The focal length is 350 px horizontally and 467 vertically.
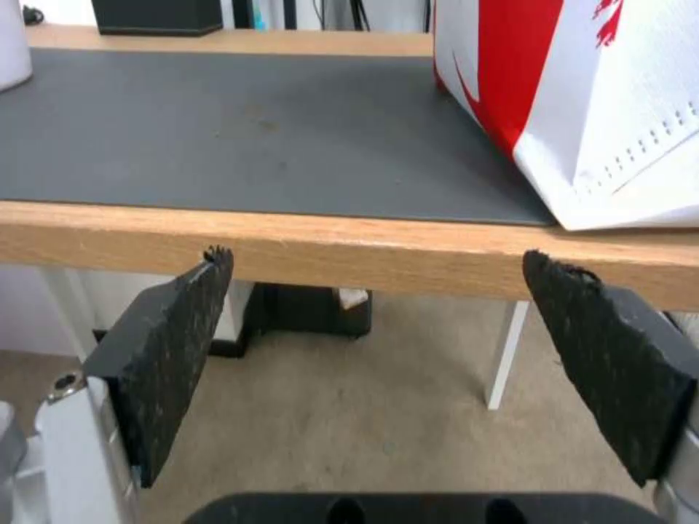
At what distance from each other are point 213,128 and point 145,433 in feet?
0.90

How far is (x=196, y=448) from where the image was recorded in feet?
3.41

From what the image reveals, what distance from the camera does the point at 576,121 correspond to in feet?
0.58

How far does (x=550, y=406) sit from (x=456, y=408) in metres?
0.30

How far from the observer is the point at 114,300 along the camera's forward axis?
3.875ft

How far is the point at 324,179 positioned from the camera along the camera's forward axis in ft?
0.81

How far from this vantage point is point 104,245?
8.56 inches

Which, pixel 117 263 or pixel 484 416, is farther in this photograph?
pixel 484 416

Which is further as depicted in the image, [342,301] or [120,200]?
[342,301]

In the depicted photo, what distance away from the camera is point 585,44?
16.5 centimetres

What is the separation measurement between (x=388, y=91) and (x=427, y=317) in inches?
41.33

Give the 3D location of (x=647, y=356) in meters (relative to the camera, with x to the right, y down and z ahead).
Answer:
(0.065, 0.016, 0.077)

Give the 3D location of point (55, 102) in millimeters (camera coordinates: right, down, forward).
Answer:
(-305, -122, 360)

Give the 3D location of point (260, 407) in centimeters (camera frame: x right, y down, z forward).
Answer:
(-29.0, 35.0, 112.2)

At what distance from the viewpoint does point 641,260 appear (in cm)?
19.2

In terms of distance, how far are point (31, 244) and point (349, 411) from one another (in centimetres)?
97.4

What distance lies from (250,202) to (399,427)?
95.9 cm

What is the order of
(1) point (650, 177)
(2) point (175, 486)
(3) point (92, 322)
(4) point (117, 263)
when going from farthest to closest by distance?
(3) point (92, 322), (2) point (175, 486), (4) point (117, 263), (1) point (650, 177)

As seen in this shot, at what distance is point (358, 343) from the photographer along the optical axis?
128.3 centimetres

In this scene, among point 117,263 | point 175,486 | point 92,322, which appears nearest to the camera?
point 117,263

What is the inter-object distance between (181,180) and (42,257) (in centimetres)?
9.4

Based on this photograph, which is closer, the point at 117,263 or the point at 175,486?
the point at 117,263

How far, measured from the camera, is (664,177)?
7.30 inches
